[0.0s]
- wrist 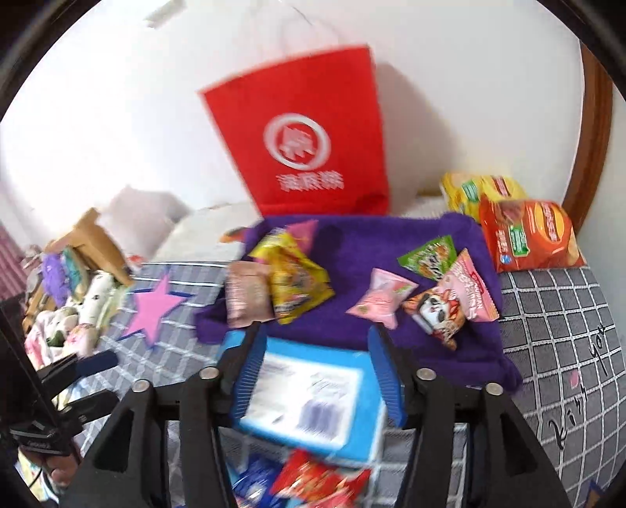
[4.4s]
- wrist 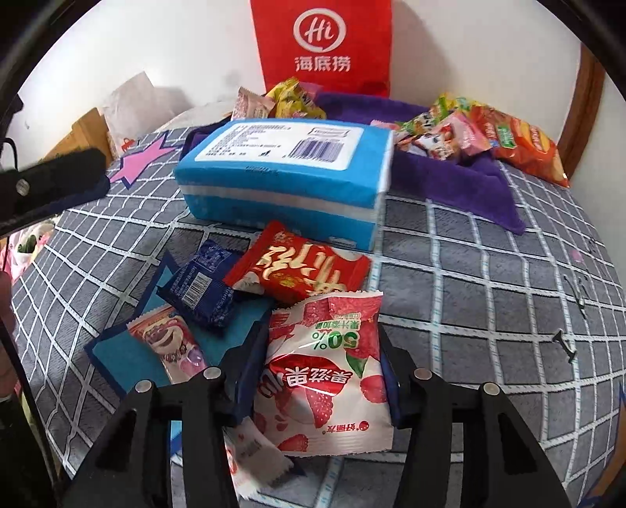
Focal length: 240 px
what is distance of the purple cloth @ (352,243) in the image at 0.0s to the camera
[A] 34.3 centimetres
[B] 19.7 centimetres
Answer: A
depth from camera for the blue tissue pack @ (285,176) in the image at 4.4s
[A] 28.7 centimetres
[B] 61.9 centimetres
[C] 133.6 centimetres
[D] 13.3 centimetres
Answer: D
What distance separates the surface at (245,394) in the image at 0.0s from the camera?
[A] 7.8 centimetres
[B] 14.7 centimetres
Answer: A
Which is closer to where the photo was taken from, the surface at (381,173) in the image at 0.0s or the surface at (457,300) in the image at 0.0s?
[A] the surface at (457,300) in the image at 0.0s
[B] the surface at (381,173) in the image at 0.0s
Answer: A
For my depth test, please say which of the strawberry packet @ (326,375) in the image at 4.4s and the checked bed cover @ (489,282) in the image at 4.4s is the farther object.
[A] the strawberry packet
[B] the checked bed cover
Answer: B
